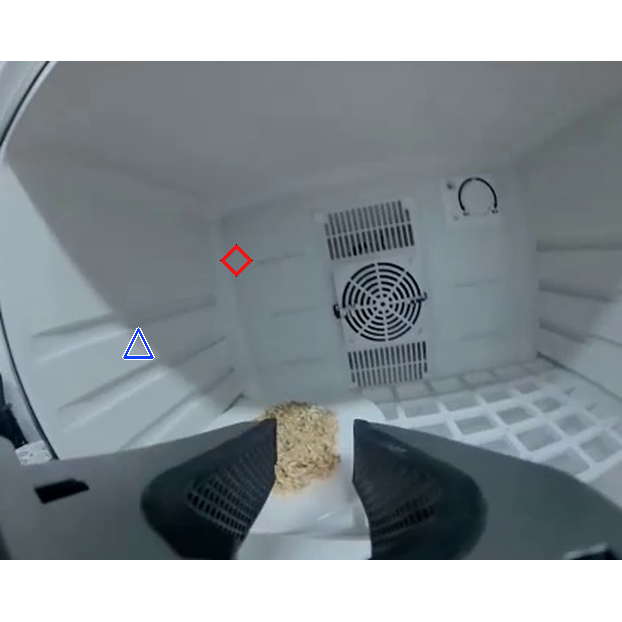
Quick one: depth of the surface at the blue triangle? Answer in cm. 13.7
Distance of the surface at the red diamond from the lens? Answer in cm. 24.2
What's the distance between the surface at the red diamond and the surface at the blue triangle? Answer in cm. 13.7
